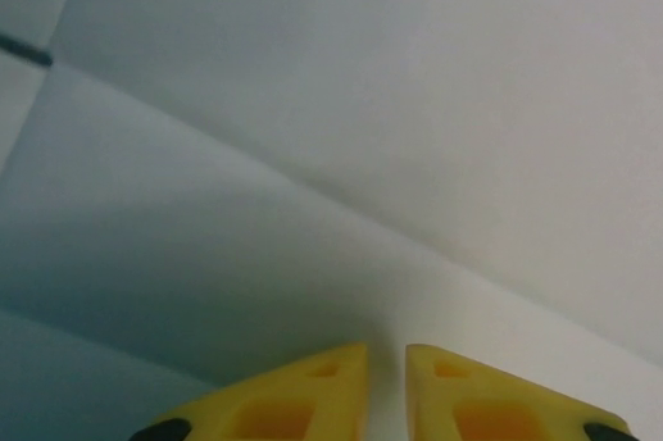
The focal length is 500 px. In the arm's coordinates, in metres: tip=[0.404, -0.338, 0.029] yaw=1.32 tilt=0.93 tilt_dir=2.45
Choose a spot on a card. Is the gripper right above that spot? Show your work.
Card: pixel (457, 98)
Spot straight below the gripper: (376, 369)
Gap right in the picture ≈ 0.001 m
Gap up in the picture ≈ 0.046 m
Picture right, in the arm's axes = (cos(yaw), sin(yaw)) = (cos(1.32), sin(1.32)) = (0.248, 0.969)
Picture up, in the arm's axes = (-sin(yaw), cos(yaw)) = (-0.969, 0.248)
Move = gap right * picture right + gap up * picture up = 0.001 * (0.248, 0.969) + 0.046 * (-0.969, 0.248) = (-0.044, 0.012) m
New position = tip + move = (0.404, -0.338) + (-0.044, 0.012) = (0.360, -0.326) m
Length of the move = sqrt((-0.044)^2 + 0.012^2) = 0.046 m
Lined up (within 0.02 m)? 0.046 >= 0.02, so no
